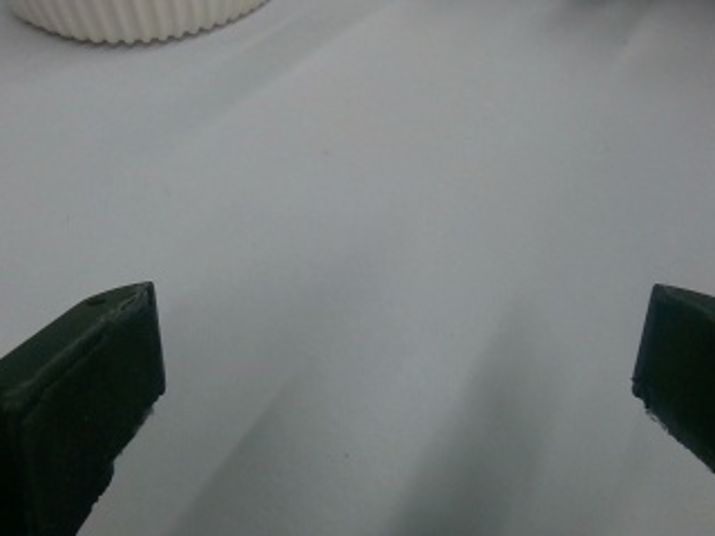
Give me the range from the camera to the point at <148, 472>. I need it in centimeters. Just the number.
11.6
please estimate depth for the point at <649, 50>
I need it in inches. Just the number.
10.0
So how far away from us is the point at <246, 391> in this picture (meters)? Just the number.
0.130
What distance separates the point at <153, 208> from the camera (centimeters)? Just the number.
16.4
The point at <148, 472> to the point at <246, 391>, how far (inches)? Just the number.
1.2
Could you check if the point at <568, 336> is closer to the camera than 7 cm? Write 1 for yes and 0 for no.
0
